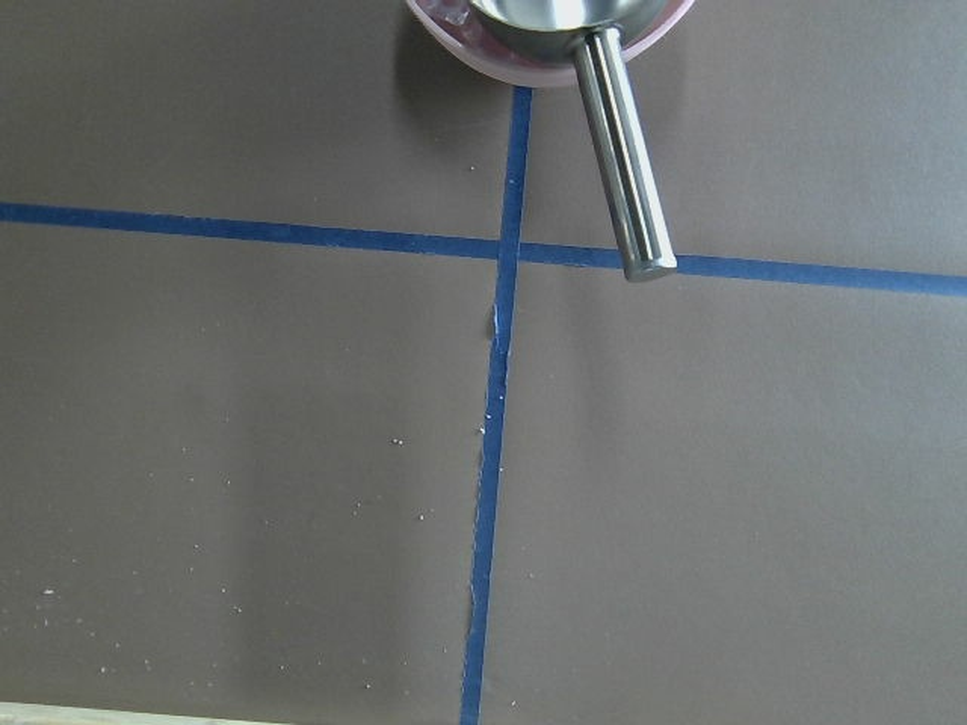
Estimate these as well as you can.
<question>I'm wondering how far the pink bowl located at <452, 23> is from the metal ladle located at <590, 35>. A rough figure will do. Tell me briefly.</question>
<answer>They're about 8cm apart.</answer>
